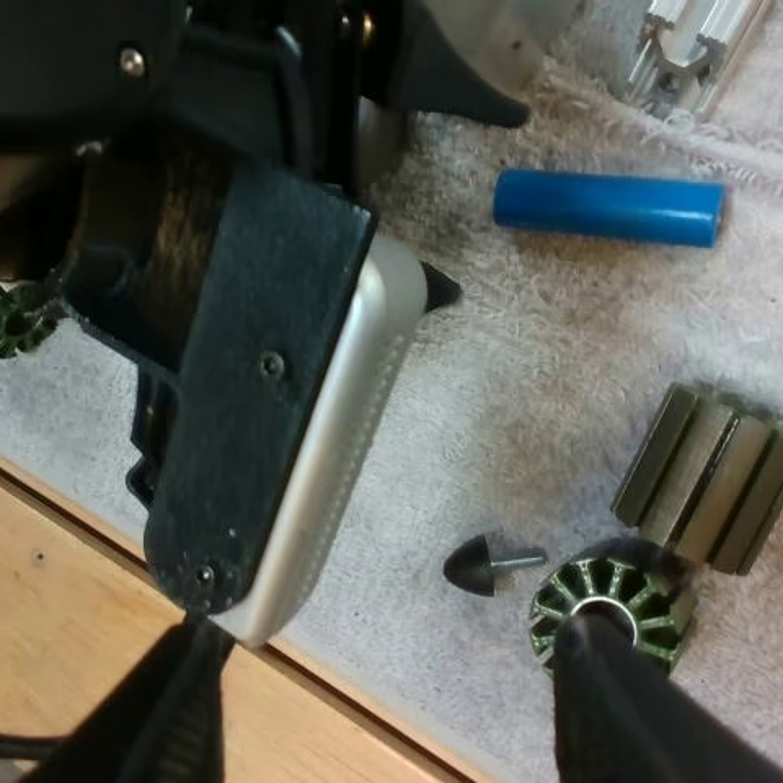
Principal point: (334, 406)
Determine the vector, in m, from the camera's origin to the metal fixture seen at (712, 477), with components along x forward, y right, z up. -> [0.260, 0.098, -0.018]
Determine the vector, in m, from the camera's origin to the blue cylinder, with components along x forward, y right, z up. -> [0.289, 0.082, 0.058]
